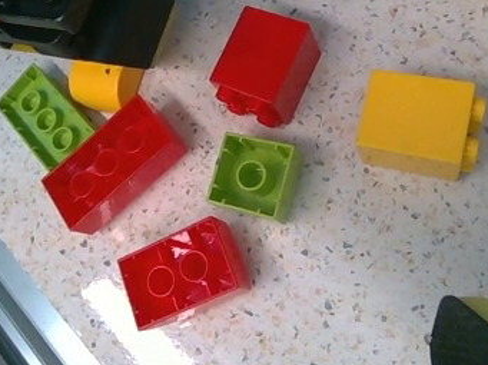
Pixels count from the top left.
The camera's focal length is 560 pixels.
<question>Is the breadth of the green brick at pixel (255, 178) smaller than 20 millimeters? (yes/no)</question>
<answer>No</answer>
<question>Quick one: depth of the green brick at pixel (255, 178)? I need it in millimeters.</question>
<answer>Maybe 241 millimeters.</answer>
